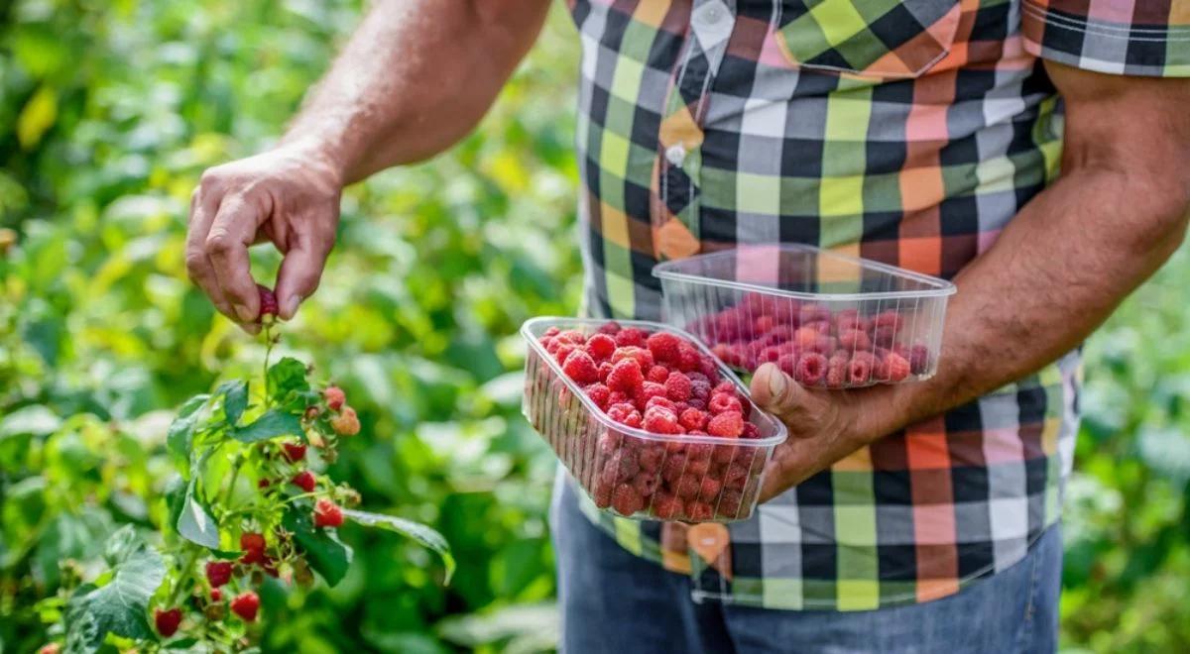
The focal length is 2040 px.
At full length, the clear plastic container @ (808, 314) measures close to 0.18 m.
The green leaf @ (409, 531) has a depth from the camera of 1.25 m.
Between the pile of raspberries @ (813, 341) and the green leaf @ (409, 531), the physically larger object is the pile of raspberries.
